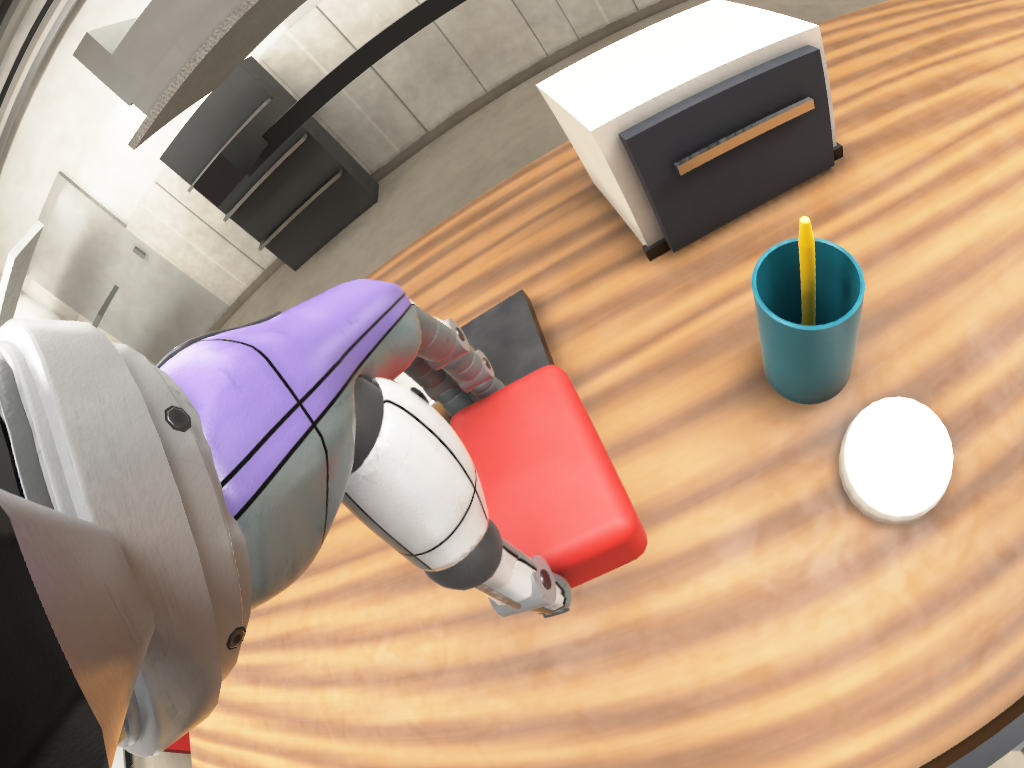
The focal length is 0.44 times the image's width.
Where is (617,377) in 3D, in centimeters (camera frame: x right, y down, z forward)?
(9.4, -0.6, 40.0)

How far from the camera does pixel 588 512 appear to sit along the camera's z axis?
0.153m

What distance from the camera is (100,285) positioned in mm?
3410

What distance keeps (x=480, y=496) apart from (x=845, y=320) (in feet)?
0.775

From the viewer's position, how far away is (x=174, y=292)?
381.7 centimetres

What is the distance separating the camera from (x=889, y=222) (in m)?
0.309

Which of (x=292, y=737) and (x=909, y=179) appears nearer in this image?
(x=909, y=179)

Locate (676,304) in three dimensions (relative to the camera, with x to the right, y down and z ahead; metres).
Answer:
(0.154, -0.074, 0.402)

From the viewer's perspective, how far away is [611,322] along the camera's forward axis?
0.433 metres

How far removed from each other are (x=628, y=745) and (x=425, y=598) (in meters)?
0.226

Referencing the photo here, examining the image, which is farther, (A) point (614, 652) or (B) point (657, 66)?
(B) point (657, 66)

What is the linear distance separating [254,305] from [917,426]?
4658 millimetres

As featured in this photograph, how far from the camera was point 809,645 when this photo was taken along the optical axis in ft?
0.711

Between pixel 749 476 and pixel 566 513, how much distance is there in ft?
0.688

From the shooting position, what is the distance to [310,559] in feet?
0.226

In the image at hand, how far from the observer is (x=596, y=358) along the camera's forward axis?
0.422 m

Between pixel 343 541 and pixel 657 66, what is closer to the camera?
pixel 657 66

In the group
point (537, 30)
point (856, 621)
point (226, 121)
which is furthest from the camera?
point (537, 30)

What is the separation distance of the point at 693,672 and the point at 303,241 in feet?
12.924

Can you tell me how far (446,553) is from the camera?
0.099 m

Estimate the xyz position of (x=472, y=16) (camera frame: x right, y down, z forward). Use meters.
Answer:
(-0.303, -2.816, 2.681)

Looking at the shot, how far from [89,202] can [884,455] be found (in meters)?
5.279

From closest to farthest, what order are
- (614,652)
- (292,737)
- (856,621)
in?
1. (856,621)
2. (614,652)
3. (292,737)
